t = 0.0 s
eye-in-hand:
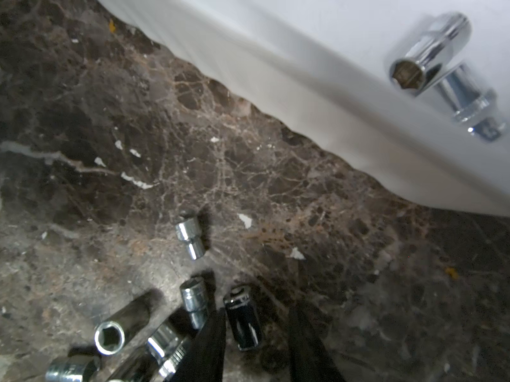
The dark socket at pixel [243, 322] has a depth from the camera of ninety-three millimetres.
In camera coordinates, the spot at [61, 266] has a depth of one hundred eight millimetres.
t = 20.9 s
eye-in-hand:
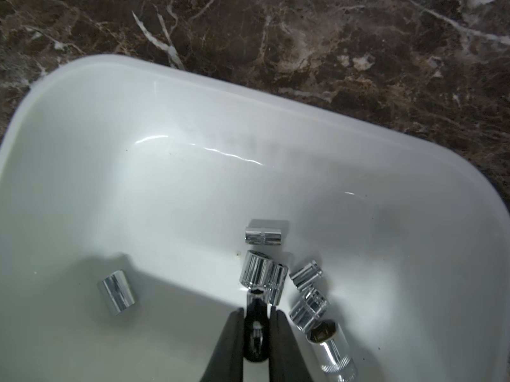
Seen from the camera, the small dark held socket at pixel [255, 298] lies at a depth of ninety-seven millimetres.
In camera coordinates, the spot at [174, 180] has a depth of one hundred sixty-five millimetres.
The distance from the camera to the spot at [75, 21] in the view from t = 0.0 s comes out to one hundred sixteen millimetres.
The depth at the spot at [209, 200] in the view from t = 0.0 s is one hundred six millimetres.
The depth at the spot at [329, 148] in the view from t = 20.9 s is one hundred twenty-two millimetres.
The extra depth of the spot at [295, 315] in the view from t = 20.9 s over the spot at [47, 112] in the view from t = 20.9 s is thirty-one millimetres.
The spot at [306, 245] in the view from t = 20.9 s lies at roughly one hundred fifty-four millimetres from the camera.
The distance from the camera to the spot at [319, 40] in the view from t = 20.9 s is one hundred seventy-seven millimetres.
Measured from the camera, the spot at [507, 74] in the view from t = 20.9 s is one hundred sixty-five millimetres away.
